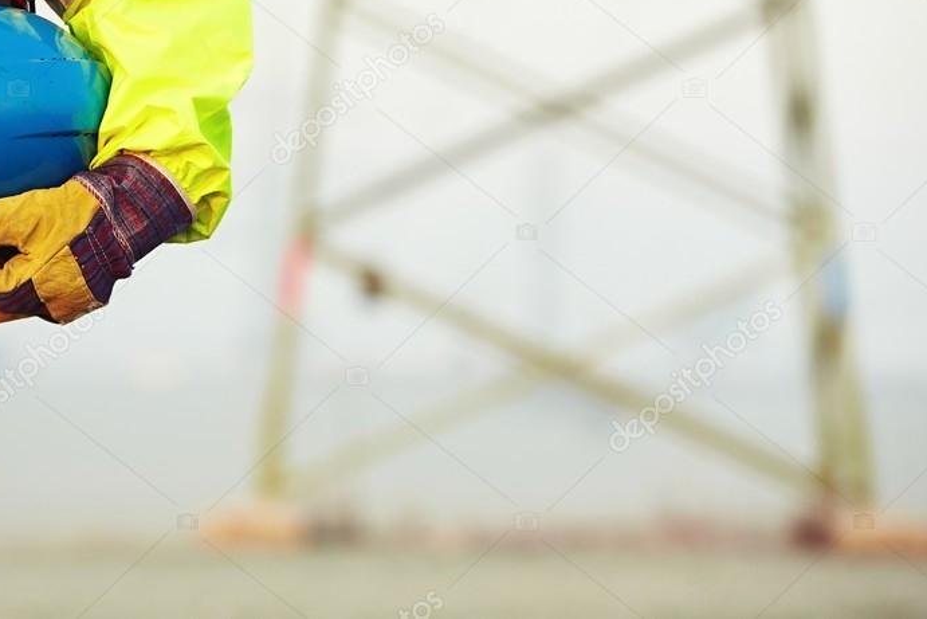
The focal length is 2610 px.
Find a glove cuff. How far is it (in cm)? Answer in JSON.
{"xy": [126, 219], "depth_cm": 211.7}
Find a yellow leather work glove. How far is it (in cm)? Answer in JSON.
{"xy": [65, 241], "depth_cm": 209.0}
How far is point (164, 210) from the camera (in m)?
2.13
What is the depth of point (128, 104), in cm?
216.0
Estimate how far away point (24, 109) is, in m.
2.15
